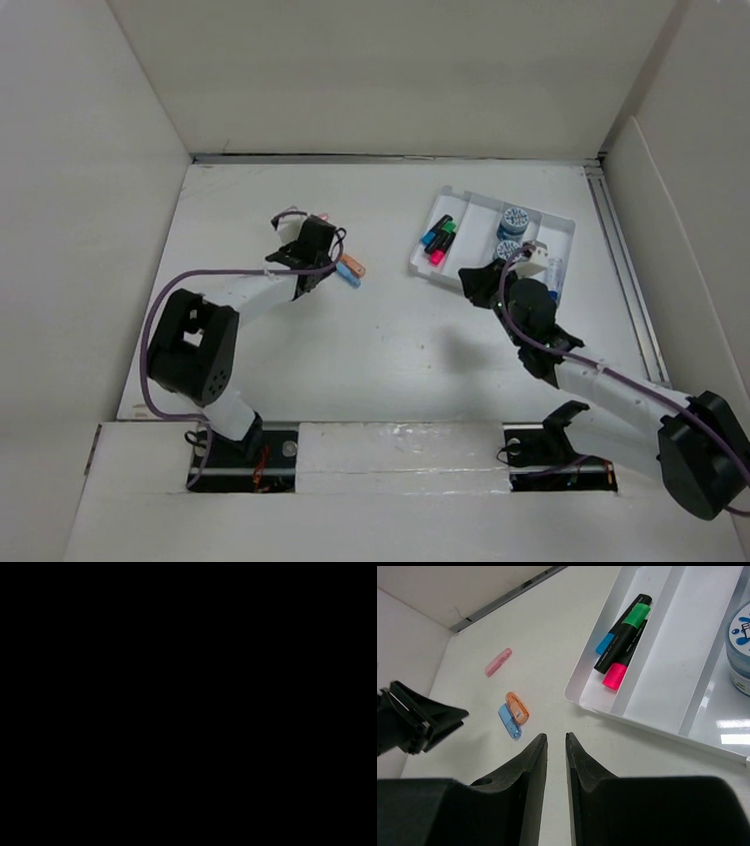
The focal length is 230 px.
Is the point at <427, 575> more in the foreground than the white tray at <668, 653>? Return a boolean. false
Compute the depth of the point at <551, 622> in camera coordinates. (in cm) 46.9 centimeters
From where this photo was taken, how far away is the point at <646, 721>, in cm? 27.3 centimeters
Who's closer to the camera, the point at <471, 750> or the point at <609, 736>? the point at <609, 736>
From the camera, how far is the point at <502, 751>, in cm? 42.1 centimeters
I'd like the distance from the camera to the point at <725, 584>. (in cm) 27.2 centimeters
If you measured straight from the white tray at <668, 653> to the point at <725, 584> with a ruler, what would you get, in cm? 10.2 centimeters
